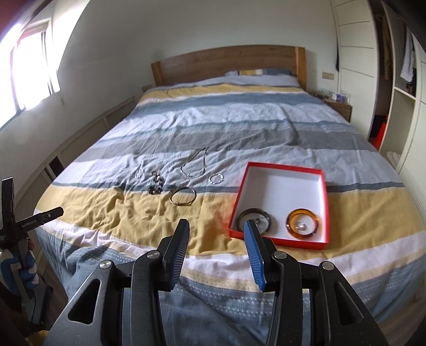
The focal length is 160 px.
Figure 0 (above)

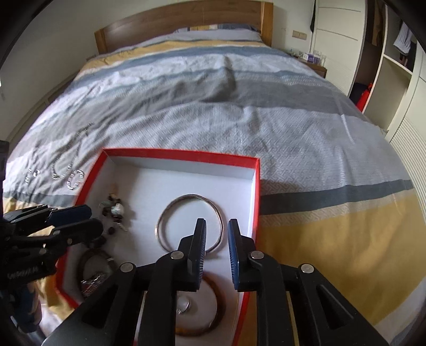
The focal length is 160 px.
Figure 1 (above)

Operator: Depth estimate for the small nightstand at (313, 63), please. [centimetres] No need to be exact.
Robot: 106 cm
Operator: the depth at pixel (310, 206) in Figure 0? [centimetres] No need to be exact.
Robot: 34 cm
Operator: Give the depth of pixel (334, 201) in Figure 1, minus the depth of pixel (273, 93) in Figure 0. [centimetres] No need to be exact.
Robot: -99 cm
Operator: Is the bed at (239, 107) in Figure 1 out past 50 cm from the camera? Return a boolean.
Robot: false
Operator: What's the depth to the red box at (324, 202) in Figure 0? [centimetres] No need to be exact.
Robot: 31 cm
